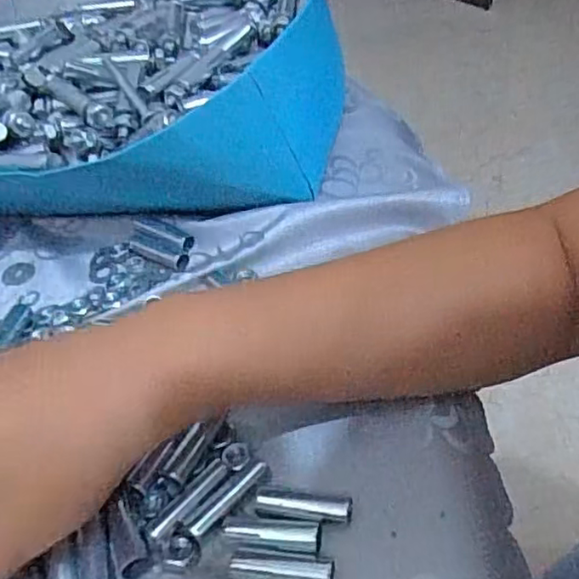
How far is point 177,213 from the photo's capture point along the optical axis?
39.2 centimetres

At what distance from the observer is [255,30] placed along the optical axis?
39.1 cm

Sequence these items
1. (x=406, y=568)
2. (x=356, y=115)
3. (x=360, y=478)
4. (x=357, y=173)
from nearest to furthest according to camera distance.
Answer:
(x=406, y=568), (x=360, y=478), (x=357, y=173), (x=356, y=115)

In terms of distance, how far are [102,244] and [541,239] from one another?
0.26 metres

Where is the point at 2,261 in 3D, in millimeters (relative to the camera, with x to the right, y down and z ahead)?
(-175, -19, 406)

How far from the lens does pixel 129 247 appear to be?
38.6 centimetres

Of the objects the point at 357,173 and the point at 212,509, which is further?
the point at 357,173

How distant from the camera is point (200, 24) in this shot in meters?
0.41

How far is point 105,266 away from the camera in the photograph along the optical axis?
386mm

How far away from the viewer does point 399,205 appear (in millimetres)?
362

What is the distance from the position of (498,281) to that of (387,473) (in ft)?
0.32

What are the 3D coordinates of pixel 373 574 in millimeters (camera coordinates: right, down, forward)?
(33, 109, 242)

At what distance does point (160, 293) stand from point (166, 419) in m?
0.14

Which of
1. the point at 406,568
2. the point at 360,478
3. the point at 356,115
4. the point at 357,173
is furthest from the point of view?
the point at 356,115

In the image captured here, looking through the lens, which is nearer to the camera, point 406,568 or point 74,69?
point 406,568

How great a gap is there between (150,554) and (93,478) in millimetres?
55

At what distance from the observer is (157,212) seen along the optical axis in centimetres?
39.2

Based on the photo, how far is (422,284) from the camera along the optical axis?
263mm

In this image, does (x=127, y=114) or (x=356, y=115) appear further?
(x=356, y=115)

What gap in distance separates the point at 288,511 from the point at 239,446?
4.1 centimetres

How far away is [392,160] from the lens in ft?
1.36

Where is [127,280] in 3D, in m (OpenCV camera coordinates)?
(-0.092, -0.006, 0.372)

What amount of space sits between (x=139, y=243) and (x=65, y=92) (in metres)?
0.09
